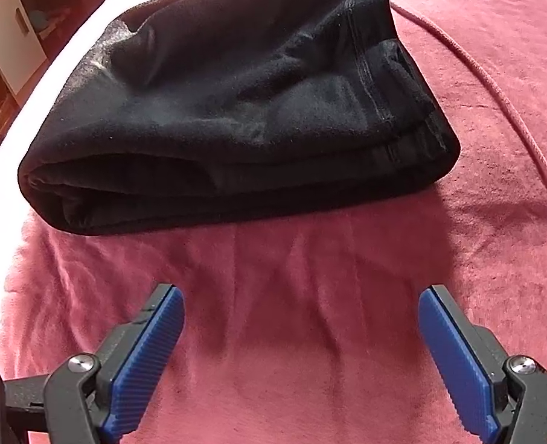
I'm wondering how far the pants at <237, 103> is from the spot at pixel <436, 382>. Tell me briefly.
Roughly 204mm in a straight line.
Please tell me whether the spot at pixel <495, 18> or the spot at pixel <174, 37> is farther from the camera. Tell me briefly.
The spot at pixel <495, 18> is further away.
